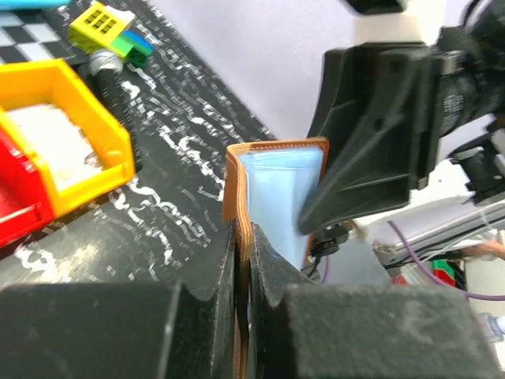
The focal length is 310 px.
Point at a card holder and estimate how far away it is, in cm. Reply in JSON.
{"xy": [271, 178], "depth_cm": 18.3}
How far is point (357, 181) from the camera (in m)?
0.201
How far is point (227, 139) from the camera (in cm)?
66.3
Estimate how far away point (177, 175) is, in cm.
53.1
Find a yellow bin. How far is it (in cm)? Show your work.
Pixel: (30, 83)
Endpoints: (21, 63), (103, 193)
Apparent span = sqrt((103 - 21)**2 + (193 - 63)**2) = 154 px
Physical span ~ 18.5 cm
Depth = focal length * physical span / apparent span = 310 * 18.5 / 154 = 37.2 cm
